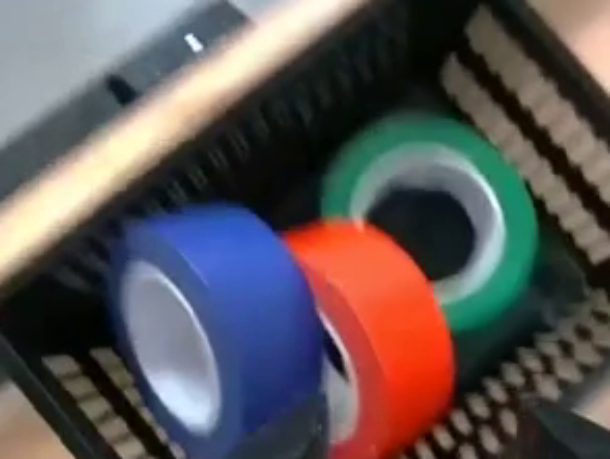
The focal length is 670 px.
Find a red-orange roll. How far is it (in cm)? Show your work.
Location: (380, 337)
Opposite edges: (353, 220), (402, 450)
Size in pixels = √((402 − 353)² + (450 − 220)²) = 235 px
Actual size ≈ 5.7 cm
Depth = focal length × actual size ÷ size in pixels = 670 × 5.7 ÷ 235 = 16.3 cm
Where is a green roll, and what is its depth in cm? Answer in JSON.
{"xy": [445, 204], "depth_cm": 20.3}
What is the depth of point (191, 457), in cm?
17.0
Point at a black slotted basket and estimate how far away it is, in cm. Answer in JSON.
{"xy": [606, 316], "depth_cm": 19.0}
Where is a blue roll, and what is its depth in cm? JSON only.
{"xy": [210, 327], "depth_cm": 14.4}
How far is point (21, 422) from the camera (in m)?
0.207
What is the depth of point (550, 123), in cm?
18.4
